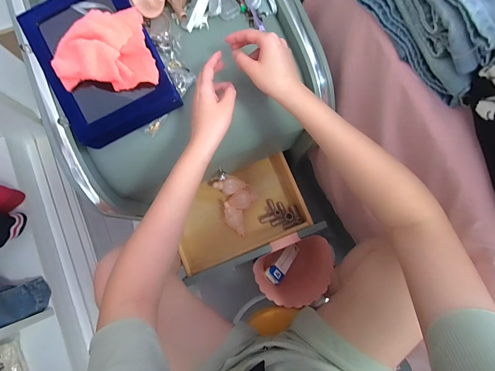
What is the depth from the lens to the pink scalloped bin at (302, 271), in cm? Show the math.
Edges: (259, 289), (333, 257)
Real span across the line of sight ≈ 21.0 cm
Span in the image = sqrt((333 - 259)^2 + (289 - 257)^2) = 81 px
Focal length ≈ 270 px
Distance from the camera = focal length * real span / span in the image = 270 * 21.0 / 81 = 70.0 cm
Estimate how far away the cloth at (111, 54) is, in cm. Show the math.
Edges: (51, 61), (155, 61)
Real span across the line of sight ≈ 14.3 cm
Span in the image = 155 - 51 = 104 px
Distance from the camera = focal length * real span / span in the image = 270 * 14.3 / 104 = 37.1 cm
